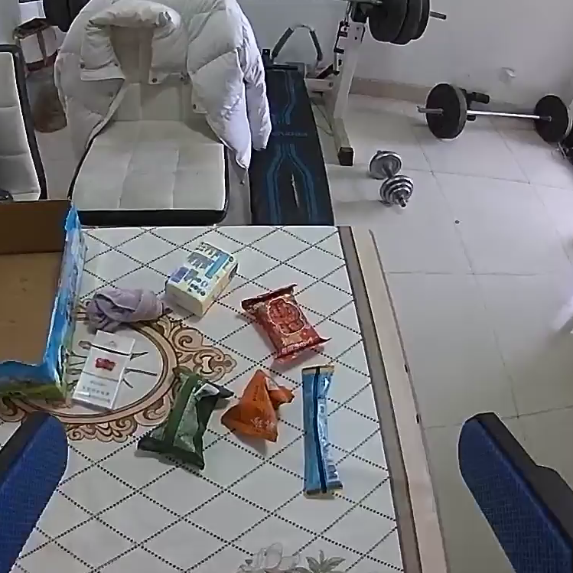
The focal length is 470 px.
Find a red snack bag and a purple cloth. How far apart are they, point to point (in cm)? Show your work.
Red snack bag: at (276, 311), depth ≈ 64.1 cm
Purple cloth: at (115, 304), depth ≈ 60.1 cm
Offset across the image ≈ 21.3 cm
Depth offset = 64.1 - 60.1 = 4.0 cm
Total distance = √(offset across the image² + depth offset²) = √(21.3² + 4.0²) = 21.7 cm
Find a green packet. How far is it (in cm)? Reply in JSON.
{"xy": [179, 436], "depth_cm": 51.1}
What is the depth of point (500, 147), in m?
2.235
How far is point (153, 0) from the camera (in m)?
1.079
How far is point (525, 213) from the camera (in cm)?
193.3
